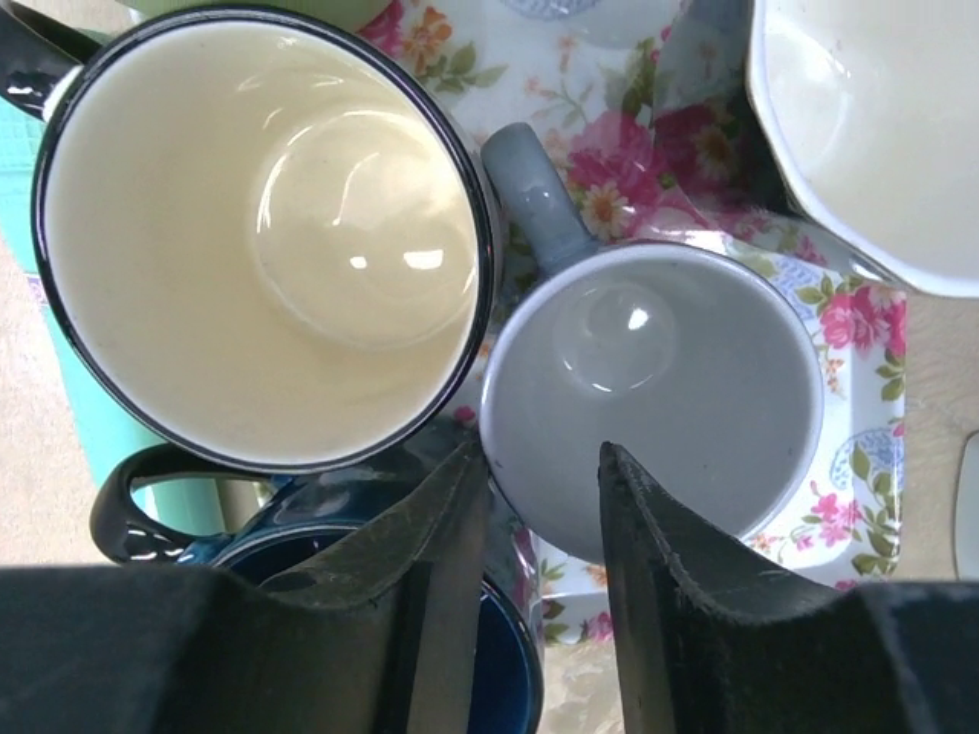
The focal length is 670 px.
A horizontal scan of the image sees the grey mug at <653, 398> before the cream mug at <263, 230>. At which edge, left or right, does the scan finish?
left
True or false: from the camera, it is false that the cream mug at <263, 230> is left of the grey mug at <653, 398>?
false
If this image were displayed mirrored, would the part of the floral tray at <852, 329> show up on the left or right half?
left
